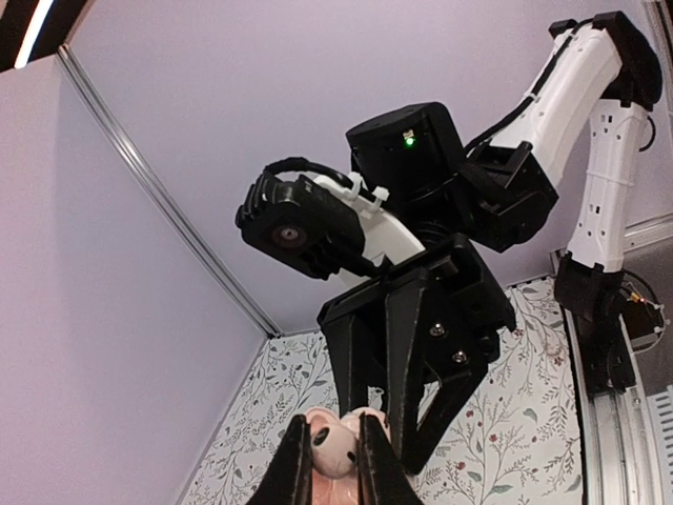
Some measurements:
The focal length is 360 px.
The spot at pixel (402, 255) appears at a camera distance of 7 in.
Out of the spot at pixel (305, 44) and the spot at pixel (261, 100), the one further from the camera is the spot at pixel (261, 100).
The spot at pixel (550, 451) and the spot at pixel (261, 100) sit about 28 in from each other.
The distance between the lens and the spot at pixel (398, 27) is 18 in.
